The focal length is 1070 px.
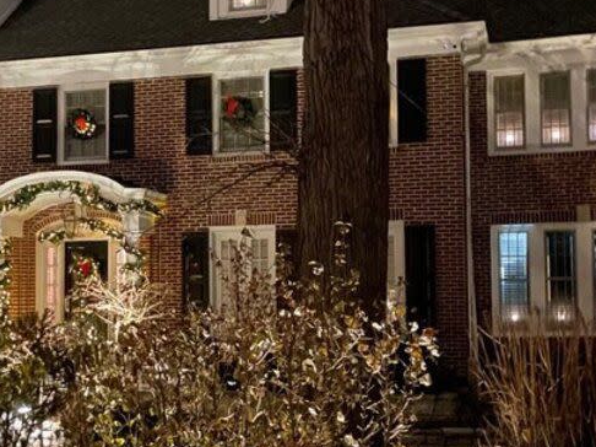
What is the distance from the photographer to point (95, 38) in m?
18.4

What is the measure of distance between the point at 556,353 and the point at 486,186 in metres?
13.4

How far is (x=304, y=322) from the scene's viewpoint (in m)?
3.40

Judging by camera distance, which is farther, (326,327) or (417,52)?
(417,52)

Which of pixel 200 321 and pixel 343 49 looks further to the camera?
pixel 343 49

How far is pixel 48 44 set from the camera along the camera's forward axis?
18.5 m

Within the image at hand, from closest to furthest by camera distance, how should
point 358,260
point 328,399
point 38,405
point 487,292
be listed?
point 328,399 → point 38,405 → point 358,260 → point 487,292

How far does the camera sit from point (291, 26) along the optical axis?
17372 millimetres

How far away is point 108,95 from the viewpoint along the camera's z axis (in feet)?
60.1

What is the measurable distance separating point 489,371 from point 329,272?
166cm

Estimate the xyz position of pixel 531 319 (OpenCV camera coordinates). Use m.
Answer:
(0.85, 0.35, 4.03)

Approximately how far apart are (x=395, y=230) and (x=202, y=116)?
12.2 ft

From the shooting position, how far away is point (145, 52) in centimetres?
1772

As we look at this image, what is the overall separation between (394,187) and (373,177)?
10.5 m

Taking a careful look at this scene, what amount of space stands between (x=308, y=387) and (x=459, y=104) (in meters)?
14.0

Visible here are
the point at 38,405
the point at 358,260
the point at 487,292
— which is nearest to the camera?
the point at 38,405

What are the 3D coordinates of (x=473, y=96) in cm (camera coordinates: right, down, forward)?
(278, -202, 1746)

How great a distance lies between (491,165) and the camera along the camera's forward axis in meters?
17.4

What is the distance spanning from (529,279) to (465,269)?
3.41 ft

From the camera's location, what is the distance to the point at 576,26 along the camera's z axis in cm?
1716

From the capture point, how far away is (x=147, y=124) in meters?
18.1

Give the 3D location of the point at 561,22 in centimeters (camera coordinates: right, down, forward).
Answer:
(410, -315, 1739)

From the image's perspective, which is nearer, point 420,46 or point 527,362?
point 527,362
